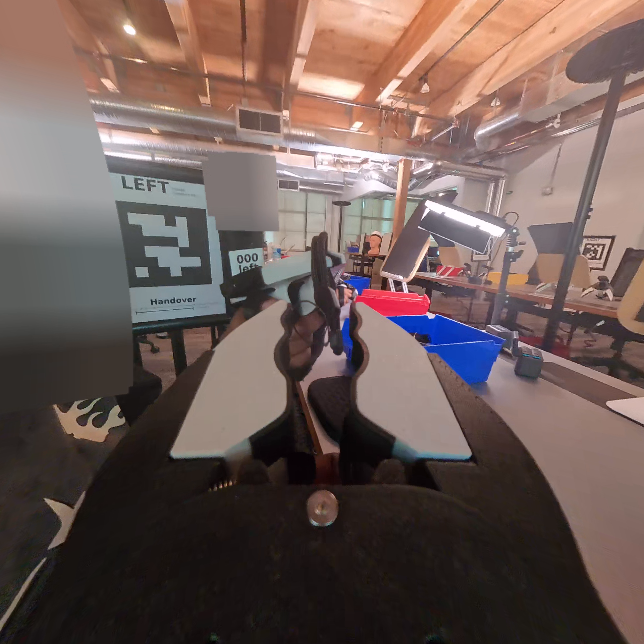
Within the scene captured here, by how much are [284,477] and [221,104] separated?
5.78 m

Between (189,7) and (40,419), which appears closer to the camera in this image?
(40,419)

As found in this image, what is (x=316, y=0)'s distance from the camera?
2368 millimetres

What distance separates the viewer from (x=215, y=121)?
3.92 m

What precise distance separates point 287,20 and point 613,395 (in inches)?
176.06

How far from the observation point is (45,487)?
8.06 inches

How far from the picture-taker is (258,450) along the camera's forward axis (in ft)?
0.22

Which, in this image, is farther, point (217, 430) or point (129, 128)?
point (129, 128)

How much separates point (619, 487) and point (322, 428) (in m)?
0.39

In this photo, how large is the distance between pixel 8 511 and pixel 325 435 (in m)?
0.32

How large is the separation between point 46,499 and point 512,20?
4.92 meters

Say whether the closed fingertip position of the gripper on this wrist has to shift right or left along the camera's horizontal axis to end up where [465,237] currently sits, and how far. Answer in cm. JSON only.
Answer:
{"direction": "right", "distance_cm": 48.3}

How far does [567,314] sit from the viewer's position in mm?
1803

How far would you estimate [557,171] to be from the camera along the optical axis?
4.50 meters

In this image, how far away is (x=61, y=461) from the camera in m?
0.22

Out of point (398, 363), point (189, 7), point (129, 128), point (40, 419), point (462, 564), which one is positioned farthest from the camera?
point (129, 128)

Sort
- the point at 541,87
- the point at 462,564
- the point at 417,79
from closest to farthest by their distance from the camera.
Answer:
the point at 462,564
the point at 541,87
the point at 417,79

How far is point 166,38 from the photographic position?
3360 mm

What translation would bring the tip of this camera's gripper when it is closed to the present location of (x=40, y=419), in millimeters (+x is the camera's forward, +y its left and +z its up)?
(86, 240, -91)

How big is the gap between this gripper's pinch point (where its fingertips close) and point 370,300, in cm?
95.2

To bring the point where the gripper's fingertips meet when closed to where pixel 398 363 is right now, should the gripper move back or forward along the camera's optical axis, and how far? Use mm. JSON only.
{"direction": "back", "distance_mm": 55}

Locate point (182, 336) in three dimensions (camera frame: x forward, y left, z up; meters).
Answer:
(0.601, 0.311, -0.032)

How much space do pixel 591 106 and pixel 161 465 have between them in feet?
17.75

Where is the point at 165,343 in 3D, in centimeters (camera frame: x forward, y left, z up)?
(261.4, 151.4, -20.9)

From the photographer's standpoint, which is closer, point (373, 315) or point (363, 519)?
point (363, 519)

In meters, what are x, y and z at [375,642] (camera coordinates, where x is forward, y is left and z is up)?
(0.036, -0.007, -0.043)

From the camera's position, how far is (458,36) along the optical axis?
3.19 m
